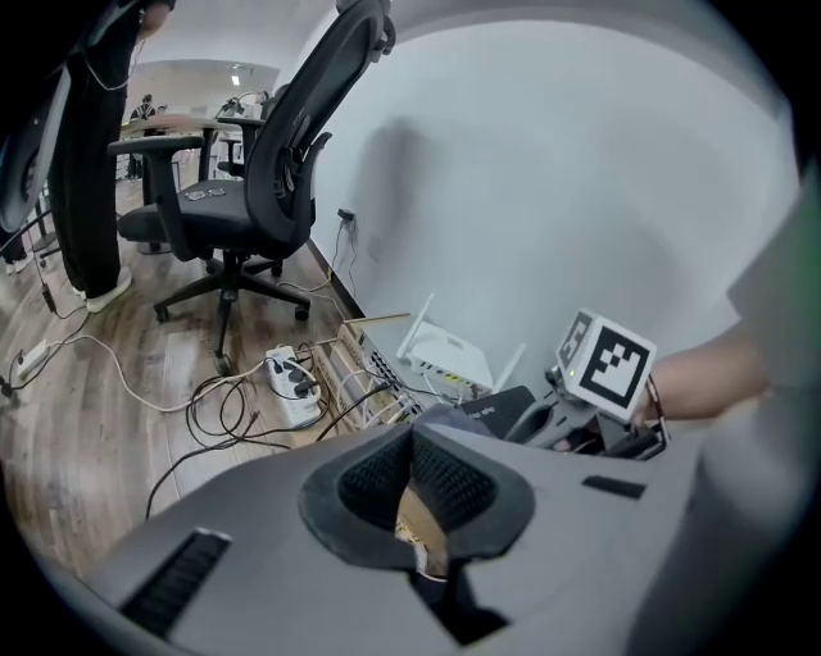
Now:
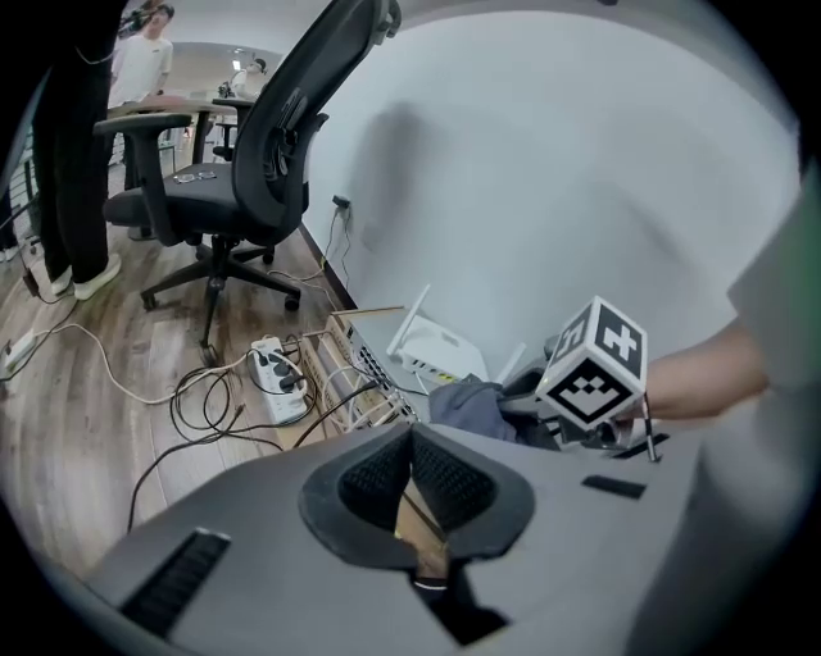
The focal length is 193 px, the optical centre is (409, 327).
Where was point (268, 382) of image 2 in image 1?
[283, 388]
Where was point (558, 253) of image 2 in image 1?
[553, 257]
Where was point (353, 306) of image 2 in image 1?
[360, 315]
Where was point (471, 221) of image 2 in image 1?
[470, 230]
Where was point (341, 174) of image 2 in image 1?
[345, 188]
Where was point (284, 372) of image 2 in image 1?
[298, 378]
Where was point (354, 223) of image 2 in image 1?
[359, 235]
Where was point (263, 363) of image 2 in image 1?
[278, 370]
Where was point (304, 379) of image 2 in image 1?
[318, 385]
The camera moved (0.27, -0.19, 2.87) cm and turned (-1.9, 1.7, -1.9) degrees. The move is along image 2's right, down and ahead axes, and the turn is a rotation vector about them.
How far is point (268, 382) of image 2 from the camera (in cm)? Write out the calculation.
In image 1: (283, 388)
Lens distortion: too large to triangulate
Estimated depth ≈ 39.9 cm
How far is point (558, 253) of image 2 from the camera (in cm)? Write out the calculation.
In image 1: (553, 257)
Lens distortion: too large to triangulate
Estimated depth ≈ 30.8 cm
